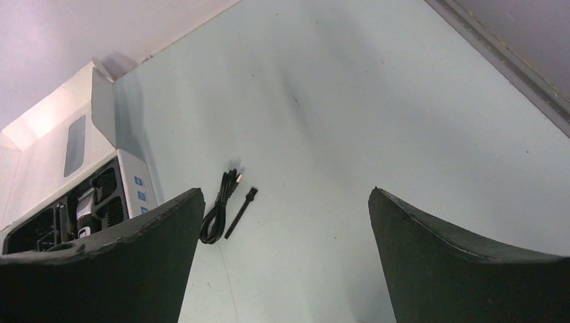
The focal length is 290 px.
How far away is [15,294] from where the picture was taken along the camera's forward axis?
1.98 inches

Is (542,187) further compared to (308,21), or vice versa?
(308,21)

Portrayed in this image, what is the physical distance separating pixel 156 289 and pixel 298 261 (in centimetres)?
27.7

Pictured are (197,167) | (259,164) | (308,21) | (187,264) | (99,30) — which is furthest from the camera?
(99,30)

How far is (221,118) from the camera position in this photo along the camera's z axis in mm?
494

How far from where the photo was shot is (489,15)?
392 millimetres

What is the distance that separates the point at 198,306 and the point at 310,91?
0.343m

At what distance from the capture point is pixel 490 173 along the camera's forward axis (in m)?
0.317

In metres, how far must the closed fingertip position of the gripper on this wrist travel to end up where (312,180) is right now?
0.242

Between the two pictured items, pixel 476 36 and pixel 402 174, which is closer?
pixel 402 174

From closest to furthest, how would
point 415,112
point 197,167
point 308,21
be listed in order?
point 415,112, point 197,167, point 308,21

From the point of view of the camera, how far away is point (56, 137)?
0.579 meters

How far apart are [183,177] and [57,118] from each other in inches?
14.32

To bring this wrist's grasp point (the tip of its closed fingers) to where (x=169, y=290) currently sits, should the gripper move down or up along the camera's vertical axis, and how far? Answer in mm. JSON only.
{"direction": "down", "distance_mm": 30}

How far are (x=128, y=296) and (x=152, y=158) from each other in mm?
482

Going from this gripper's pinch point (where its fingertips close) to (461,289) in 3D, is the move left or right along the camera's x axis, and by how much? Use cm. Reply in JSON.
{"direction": "right", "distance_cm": 4.4}

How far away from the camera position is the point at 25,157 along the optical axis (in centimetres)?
59.6

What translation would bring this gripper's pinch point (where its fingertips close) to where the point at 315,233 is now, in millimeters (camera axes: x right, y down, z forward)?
(36, 71, 212)

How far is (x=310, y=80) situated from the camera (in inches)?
17.97

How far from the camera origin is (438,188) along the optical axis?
0.330m

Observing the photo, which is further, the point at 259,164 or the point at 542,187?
the point at 259,164

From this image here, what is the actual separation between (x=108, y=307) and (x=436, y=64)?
1.437ft

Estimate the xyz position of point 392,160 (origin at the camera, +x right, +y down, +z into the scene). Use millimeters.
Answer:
(132, -3, 361)

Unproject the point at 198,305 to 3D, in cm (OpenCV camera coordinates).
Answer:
(-11.7, 18.8, 37.9)

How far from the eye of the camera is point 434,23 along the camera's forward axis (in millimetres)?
416

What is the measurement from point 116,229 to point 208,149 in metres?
0.395

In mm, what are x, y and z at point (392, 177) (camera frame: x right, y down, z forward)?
(129, 18, 354)
